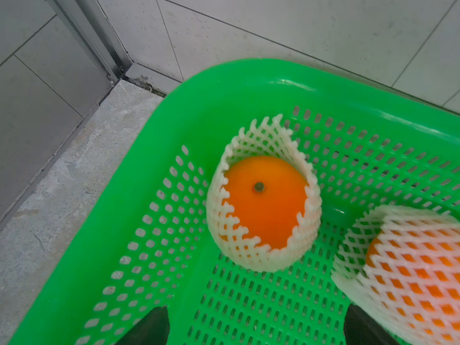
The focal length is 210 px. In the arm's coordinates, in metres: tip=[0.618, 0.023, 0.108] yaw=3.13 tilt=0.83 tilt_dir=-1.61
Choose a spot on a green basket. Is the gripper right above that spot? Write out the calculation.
Green basket: at (257, 77)
Going straight down, the gripper lands at: (254, 296)
Error right in the image ≈ 0.000 m
Error up in the image ≈ 0.117 m
Image right, in the arm's axes = (cos(yaw), sin(yaw)) = (cos(3.13), sin(3.13)) = (-1.000, 0.012)
Image up, in the arm's axes = (-sin(yaw), cos(yaw)) = (-0.012, -1.000)
Move = error right × image right + error up × image up = 0.000 × (-1.000, 0.012) + 0.117 × (-0.012, -1.000) = (-0.001, -0.117) m
New position = tip + move = (0.618, 0.023) + (-0.001, -0.117) = (0.617, -0.094) m
Length of the move = √((-0.001)² + (-0.117)²) = 0.117 m
Lined up (within 0.02 m)? 0.117 ≥ 0.02, so no
